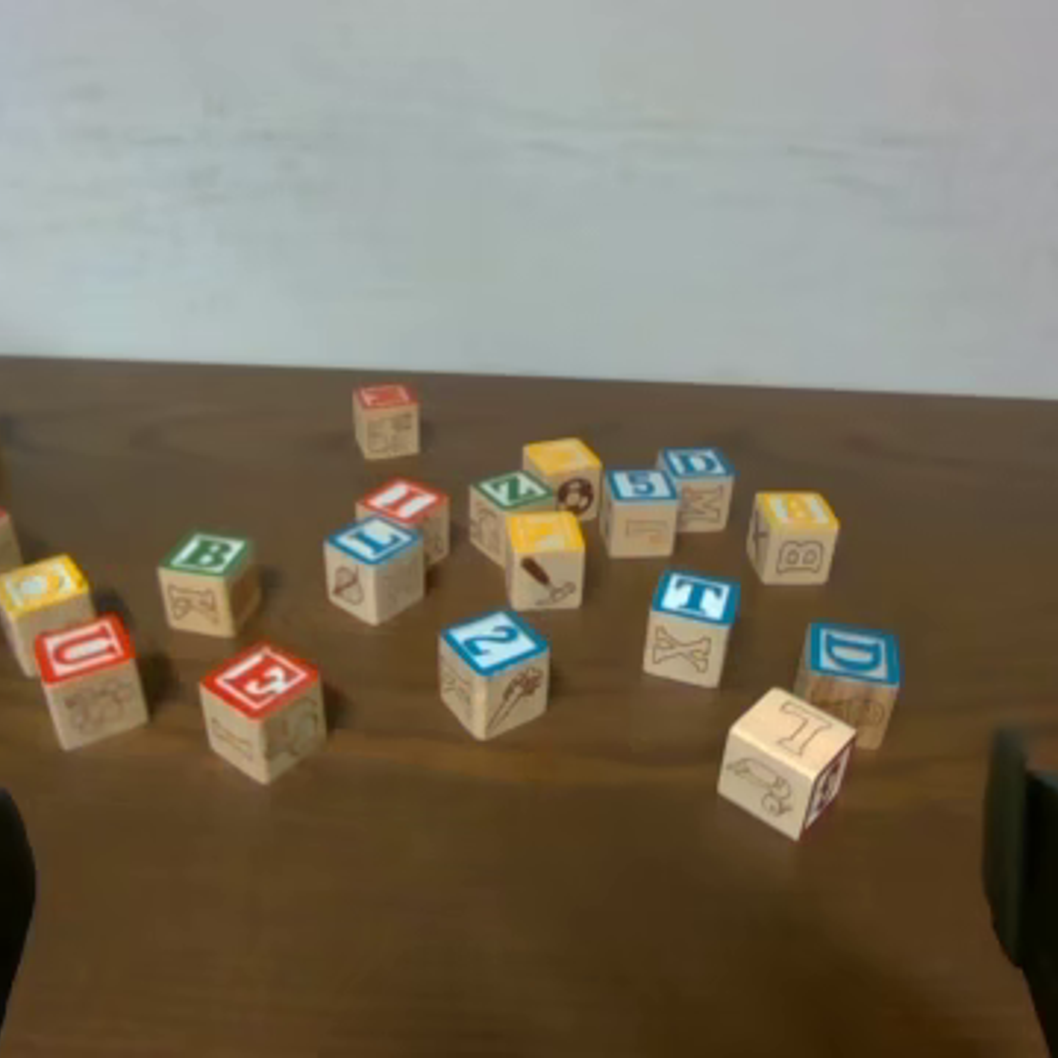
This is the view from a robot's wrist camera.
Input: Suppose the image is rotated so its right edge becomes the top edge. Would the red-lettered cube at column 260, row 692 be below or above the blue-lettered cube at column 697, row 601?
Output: below
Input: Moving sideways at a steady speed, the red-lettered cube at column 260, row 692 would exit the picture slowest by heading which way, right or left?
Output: right
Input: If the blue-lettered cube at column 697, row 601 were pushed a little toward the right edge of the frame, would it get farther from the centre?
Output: yes
